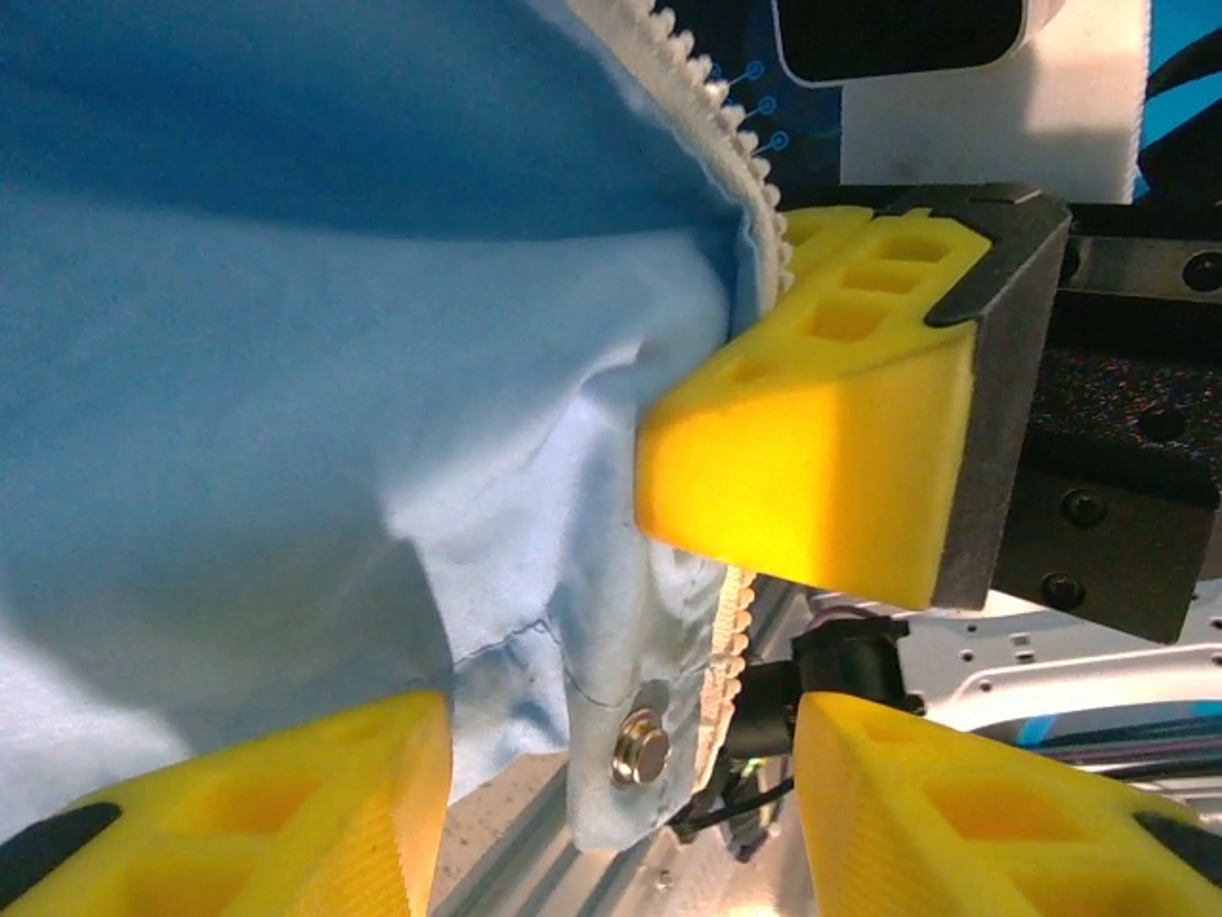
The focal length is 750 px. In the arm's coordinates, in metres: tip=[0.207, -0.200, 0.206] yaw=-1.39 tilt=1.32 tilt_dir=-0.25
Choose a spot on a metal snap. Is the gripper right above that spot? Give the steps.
Metal snap: at (644, 746)
Spot straight below the gripper: (621, 730)
Error right in the picture ~ 0.005 m
Error up in the picture ~ -0.001 m
Picture right, in the arm's axes = (cos(yaw), sin(yaw)) = (cos(-1.39), sin(-1.39)) = (0.180, -0.984)
Picture up, in the arm's axes = (-sin(yaw), cos(yaw)) = (0.984, 0.180)
Move = error right * picture right + error up * picture up = 0.005 * (0.180, -0.984) + (-0.001) * (0.984, 0.180) = (0.000, -0.005) m
New position = tip + move = (0.207, -0.200) + (0.000, -0.005) = (0.207, -0.205) m
Distance to move = sqrt(0.000**2 + (-0.005)**2) = 0.005 m
Lined up (within 0.02 m)? 0.005 < 0.02, so yes
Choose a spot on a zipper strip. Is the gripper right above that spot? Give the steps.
Zipper strip: at (736, 144)
Spot straight below the gripper: (621, 730)
Error right in the picture ~ -0.032 m, after correcting for the viewing angle (in raw pixels, the point is right of the landing spot)
Error up in the picture ~ 0.053 m
Picture right, in the arm's axes = (cos(yaw), sin(yaw)) = (cos(-1.39), sin(-1.39)) = (0.180, -0.984)
Picture up, in the arm's axes = (-sin(yaw), cos(yaw)) = (0.984, 0.180)
Move = error right * picture right + error up * picture up = -0.032 * (0.180, -0.984) + 0.053 * (0.984, 0.180) = (0.046, 0.041) m
New position = tip + move = (0.207, -0.200) + (0.046, 0.041) = (0.253, -0.159) m
Distance to move = sqrt(0.046**2 + 0.041**2) = 0.062 m
Lined up (within 0.02 m)? 0.062 >= 0.02, so no
